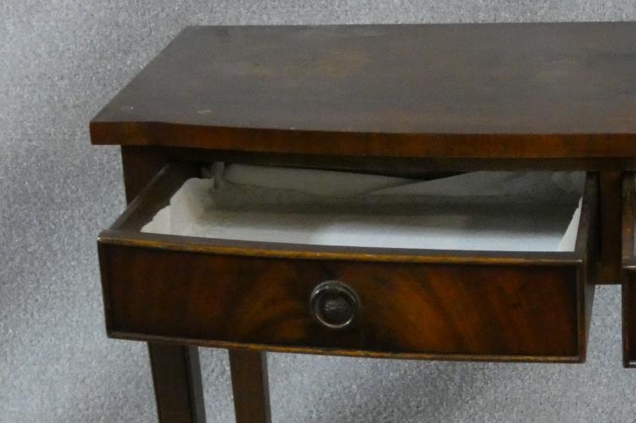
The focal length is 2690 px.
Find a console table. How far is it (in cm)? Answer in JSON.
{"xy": [634, 205], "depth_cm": 227.5}
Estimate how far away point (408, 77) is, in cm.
242.3
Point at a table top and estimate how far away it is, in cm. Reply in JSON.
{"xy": [612, 91], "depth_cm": 236.5}
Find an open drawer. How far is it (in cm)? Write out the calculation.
Pixel: (355, 262)
Endpoints: (102, 258), (586, 265)
Size in pixels = √((586 - 102)² + (265 - 258)²) = 484 px
Actual size ≈ 39.8 cm
Distance from the camera = focal length × actual size / size in pixels = 2690 × 39.8 / 484 = 221.2 cm
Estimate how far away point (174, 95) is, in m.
2.35
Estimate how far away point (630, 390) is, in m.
3.10
